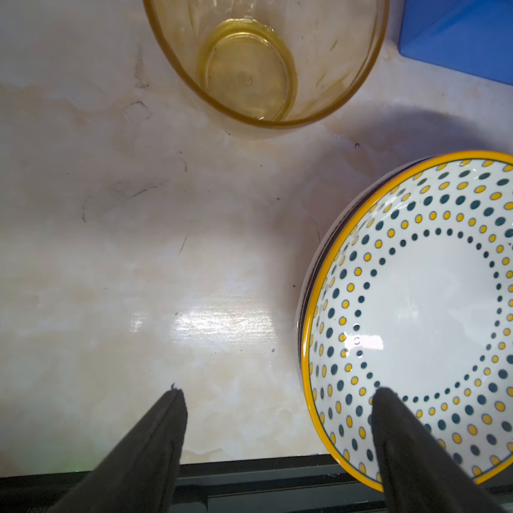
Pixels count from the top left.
Measure how far the dotted plate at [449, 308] is from the gripper's fingertips. Measure in cm. Digits only. 20.1
